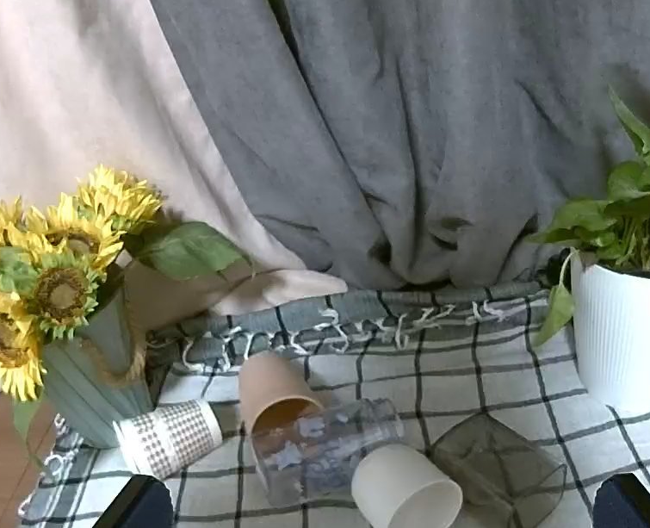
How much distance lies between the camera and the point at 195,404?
49.2 cm

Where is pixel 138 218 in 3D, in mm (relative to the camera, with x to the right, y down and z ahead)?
(-177, -46, 481)

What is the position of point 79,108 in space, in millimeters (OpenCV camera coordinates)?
(-263, -171, 508)

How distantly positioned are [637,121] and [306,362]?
423mm

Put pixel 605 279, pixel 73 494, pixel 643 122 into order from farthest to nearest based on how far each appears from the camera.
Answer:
pixel 73 494 → pixel 643 122 → pixel 605 279

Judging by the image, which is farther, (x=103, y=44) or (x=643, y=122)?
(x=103, y=44)

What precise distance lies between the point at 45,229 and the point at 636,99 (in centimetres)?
55.1

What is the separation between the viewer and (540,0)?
0.444 meters

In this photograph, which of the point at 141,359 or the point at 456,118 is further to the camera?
the point at 141,359

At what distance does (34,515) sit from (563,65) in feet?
2.319

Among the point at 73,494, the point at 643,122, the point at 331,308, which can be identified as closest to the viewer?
the point at 643,122

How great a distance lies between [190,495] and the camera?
0.450 metres

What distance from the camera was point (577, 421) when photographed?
17.04 inches

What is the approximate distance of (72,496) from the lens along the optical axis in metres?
0.470

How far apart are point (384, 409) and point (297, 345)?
0.199 meters

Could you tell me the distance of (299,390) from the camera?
459mm

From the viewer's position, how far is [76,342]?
44.8 centimetres

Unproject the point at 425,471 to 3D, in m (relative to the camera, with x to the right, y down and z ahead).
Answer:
(0.070, 0.147, 0.352)

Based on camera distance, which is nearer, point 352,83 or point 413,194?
point 352,83

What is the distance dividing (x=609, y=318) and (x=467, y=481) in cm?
18.0

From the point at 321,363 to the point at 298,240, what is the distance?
6.65 inches

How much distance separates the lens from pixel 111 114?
506mm

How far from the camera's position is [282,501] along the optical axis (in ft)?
1.288
